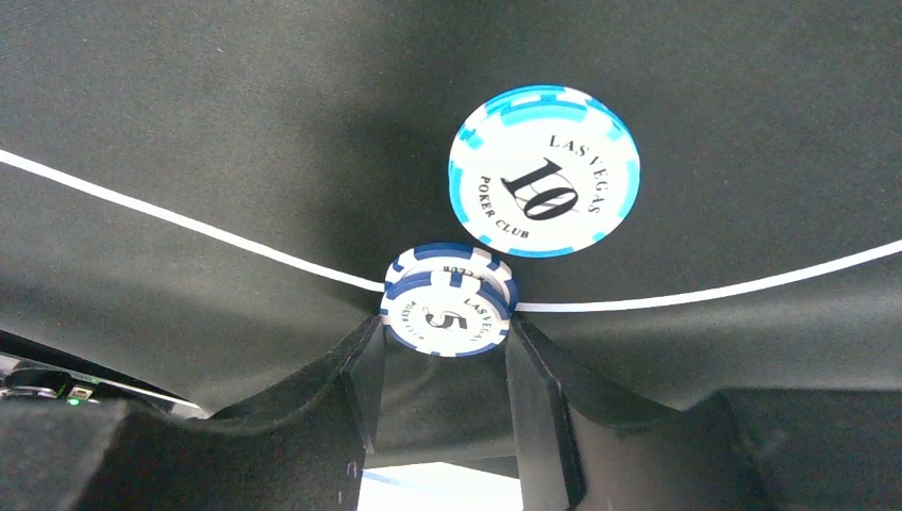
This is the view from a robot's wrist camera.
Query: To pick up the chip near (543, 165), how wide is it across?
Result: 3.9cm
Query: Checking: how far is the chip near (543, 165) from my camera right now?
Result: 9.5cm
